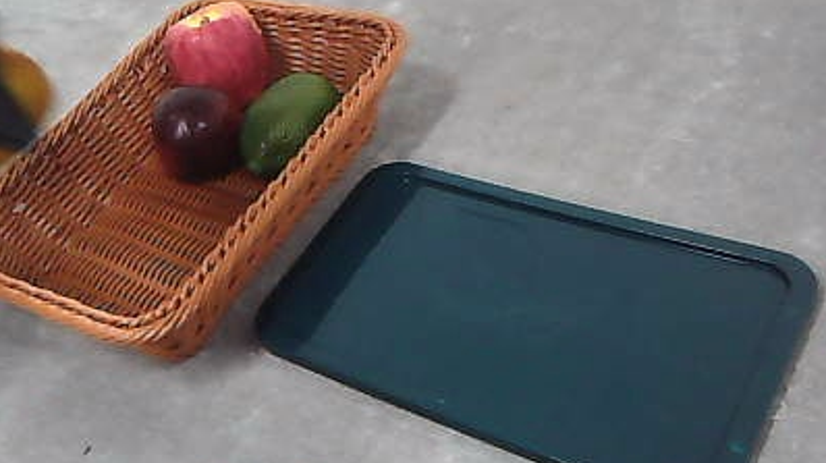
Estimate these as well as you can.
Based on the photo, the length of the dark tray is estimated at 0.27 m.
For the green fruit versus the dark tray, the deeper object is the green fruit.
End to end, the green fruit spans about 0.07 m.
